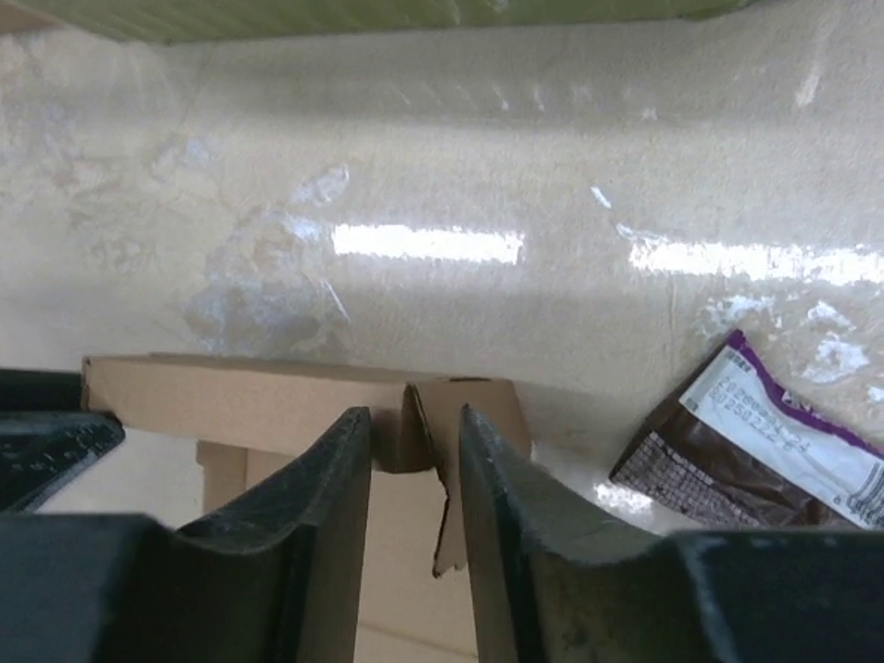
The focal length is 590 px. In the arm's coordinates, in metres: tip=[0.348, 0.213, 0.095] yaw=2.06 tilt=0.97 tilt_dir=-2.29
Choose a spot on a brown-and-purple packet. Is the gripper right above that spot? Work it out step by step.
Brown-and-purple packet: pixel (737, 455)
Where the gripper would land: (413, 419)
Offset right in the image ~ 0.075 m
Offset up in the image ~ -0.013 m
Image right, in the arm's axes = (cos(yaw), sin(yaw)) = (cos(2.06), sin(2.06)) = (-0.470, 0.883)
Image up, in the arm's axes = (-sin(yaw), cos(yaw)) = (-0.883, -0.470)
Move = offset right * image right + offset up * image up = 0.075 * (-0.470, 0.883) + (-0.013) * (-0.883, -0.470) = (-0.024, 0.072) m
Goal = tip + move = (0.348, 0.213) + (-0.024, 0.072) = (0.324, 0.285) m
Length of the move = sqrt((-0.024)**2 + 0.072**2) = 0.076 m
Lined up (within 0.02 m)? 0.076 >= 0.02, so no
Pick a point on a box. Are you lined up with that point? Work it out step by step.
Box: pixel (143, 11)
Where the gripper would land: (413, 419)
Offset right in the image ~ -0.123 m
Offset up in the image ~ 0.145 m
Image right, in the arm's axes = (cos(yaw), sin(yaw)) = (cos(2.06), sin(2.06)) = (-0.470, 0.883)
Image up, in the arm's axes = (-sin(yaw), cos(yaw)) = (-0.883, -0.470)
Move = offset right * image right + offset up * image up = -0.123 * (-0.470, 0.883) + 0.145 * (-0.883, -0.470) = (-0.070, -0.177) m
Goal = tip + move = (0.348, 0.213) + (-0.070, -0.177) = (0.278, 0.036) m
Length of the move = sqrt((-0.070)**2 + (-0.177)**2) = 0.190 m
Lined up (within 0.02 m)? 0.190 >= 0.02, so no
